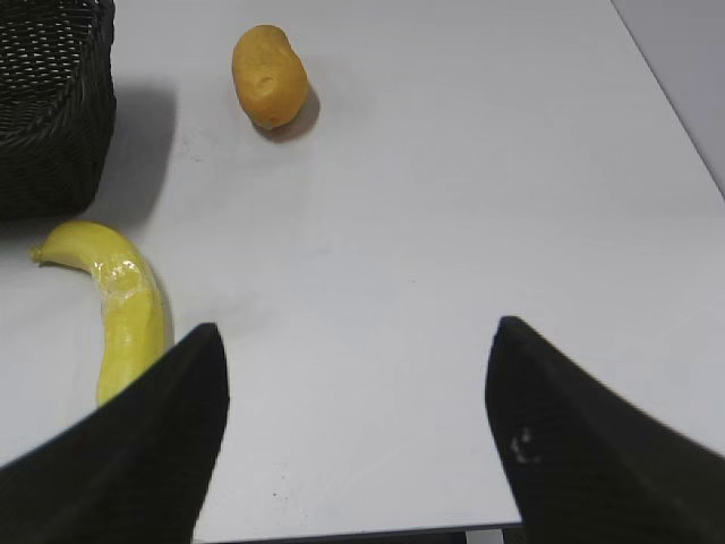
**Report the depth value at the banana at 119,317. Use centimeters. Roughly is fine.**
About 34 cm.

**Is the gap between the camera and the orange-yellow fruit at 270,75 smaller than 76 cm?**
Yes

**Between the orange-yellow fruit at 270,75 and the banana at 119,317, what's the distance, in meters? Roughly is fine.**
Roughly 0.22 m in a straight line.

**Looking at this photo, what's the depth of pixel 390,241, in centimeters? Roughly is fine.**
Its depth is about 39 cm.

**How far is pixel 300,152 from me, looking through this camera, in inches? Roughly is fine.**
I'd estimate 18 in.

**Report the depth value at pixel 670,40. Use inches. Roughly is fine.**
Depth: 18 in.

